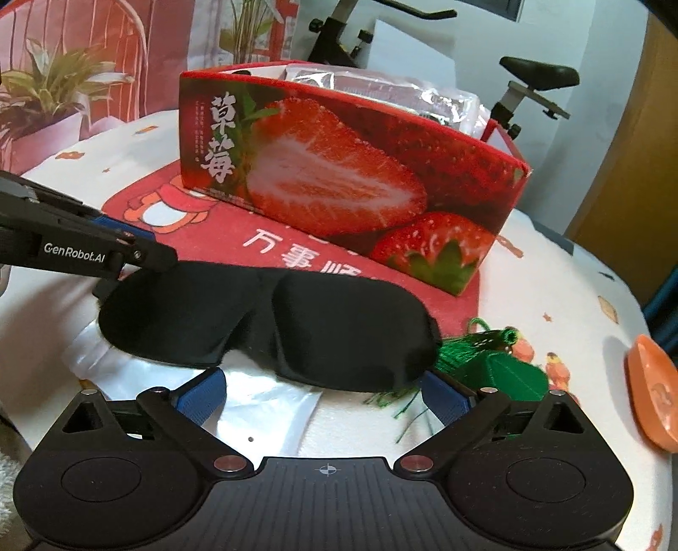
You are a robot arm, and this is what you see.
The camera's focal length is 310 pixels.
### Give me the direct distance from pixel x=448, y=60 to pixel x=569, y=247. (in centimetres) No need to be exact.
About 86 cm.

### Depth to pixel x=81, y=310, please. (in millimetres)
About 184 mm.

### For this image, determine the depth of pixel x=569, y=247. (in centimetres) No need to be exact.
About 42 cm.

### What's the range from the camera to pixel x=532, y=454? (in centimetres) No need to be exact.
About 5 cm.

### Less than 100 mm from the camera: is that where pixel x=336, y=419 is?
No.

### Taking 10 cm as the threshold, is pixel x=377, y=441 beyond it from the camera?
Yes.

